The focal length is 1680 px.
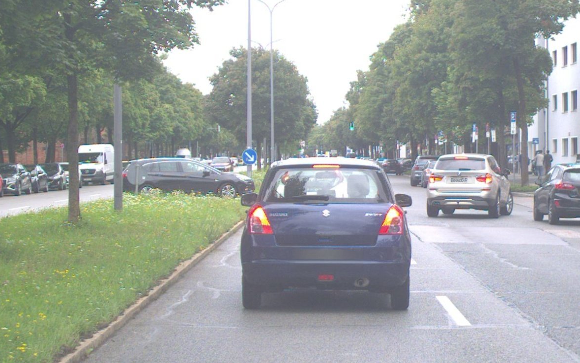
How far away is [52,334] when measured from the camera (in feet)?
40.6

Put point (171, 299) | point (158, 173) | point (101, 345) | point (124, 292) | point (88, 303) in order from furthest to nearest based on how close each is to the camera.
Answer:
point (158, 173)
point (171, 299)
point (124, 292)
point (88, 303)
point (101, 345)

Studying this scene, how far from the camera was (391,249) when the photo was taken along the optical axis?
52.3 feet

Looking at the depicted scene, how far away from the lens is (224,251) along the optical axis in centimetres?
2623

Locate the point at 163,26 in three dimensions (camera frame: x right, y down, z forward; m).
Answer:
(-2.02, -2.47, 27.15)

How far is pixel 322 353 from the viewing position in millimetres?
13122

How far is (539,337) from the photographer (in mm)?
14540

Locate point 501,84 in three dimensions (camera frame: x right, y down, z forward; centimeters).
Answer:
(959, -434, 7607)

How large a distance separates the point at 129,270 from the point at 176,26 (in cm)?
1055

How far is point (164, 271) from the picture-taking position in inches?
748

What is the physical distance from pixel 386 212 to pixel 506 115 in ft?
203

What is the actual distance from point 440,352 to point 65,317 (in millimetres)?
2998

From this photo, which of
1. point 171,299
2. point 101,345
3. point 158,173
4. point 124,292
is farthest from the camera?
point 158,173

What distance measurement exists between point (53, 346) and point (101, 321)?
71.5 inches

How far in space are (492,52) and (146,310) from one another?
180 ft

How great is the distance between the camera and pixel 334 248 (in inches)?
623

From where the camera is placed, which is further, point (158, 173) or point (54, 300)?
point (158, 173)

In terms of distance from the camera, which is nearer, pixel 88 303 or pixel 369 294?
pixel 88 303

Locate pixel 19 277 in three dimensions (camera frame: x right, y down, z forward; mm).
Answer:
(-2681, 947, 16780)

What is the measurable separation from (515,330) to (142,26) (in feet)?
45.1

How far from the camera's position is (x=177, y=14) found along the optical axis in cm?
2767

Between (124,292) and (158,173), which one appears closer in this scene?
(124,292)

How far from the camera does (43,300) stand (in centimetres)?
1468
